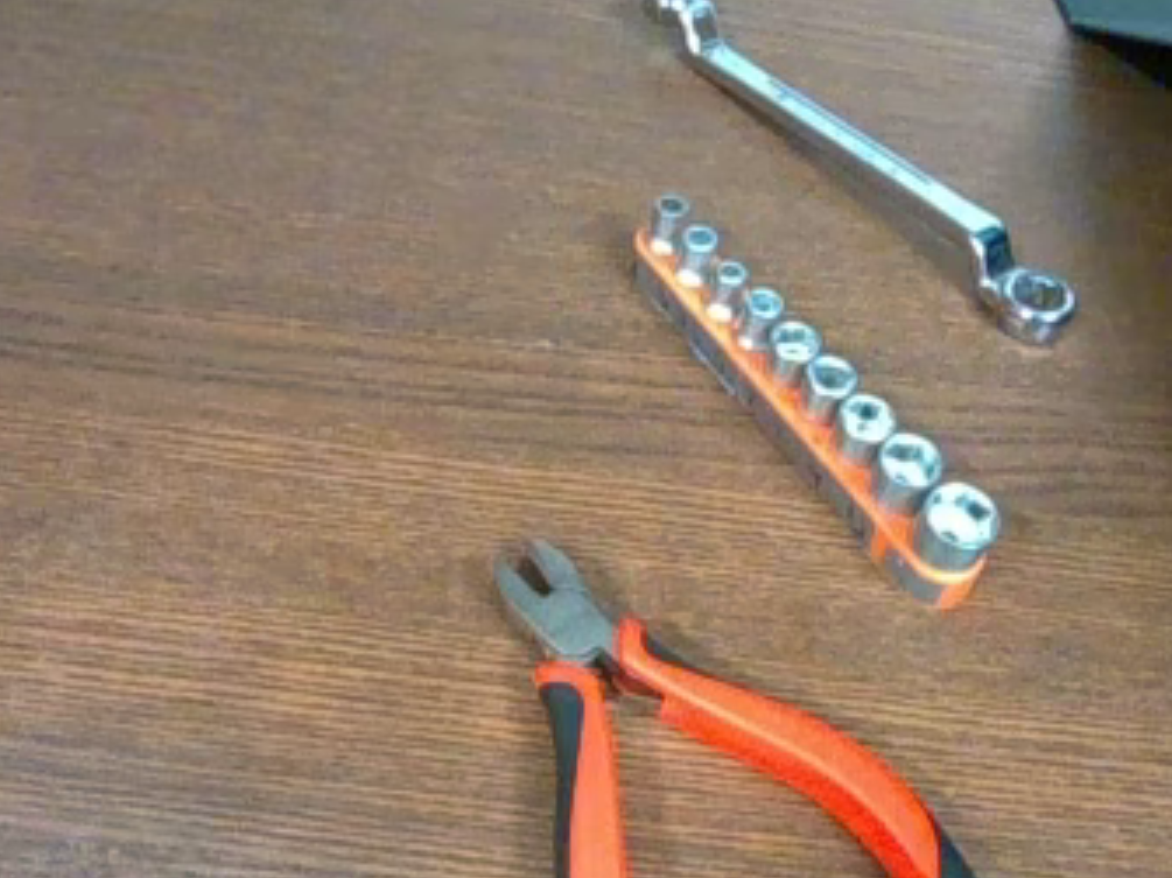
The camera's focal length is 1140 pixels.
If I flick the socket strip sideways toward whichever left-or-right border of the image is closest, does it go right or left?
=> right
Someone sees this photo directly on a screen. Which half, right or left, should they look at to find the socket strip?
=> right
